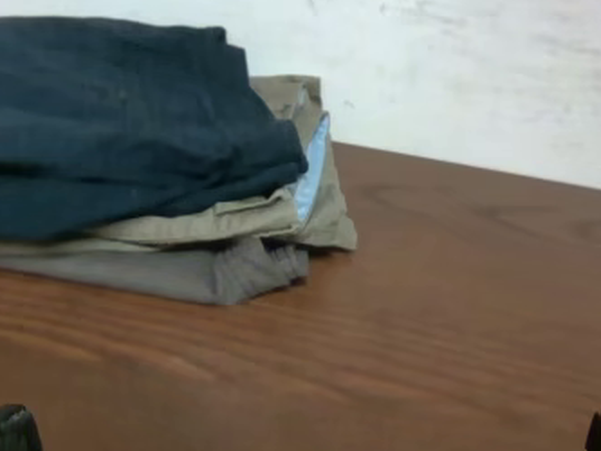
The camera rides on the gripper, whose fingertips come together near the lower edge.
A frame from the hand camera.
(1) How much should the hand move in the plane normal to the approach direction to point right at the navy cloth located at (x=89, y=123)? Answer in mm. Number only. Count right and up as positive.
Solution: -148, -35
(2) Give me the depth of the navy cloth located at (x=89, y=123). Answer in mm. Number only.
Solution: 381
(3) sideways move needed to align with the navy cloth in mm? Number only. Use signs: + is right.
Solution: -148
